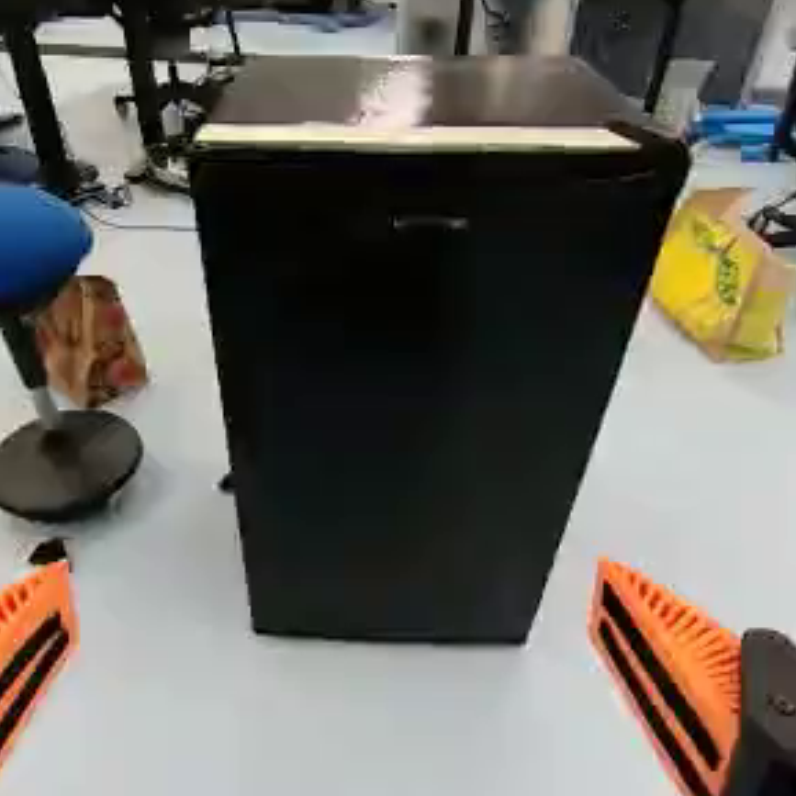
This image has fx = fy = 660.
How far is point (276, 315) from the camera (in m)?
0.696
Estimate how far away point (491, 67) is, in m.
0.837
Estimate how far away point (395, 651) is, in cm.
107.1
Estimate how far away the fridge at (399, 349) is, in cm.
71.3
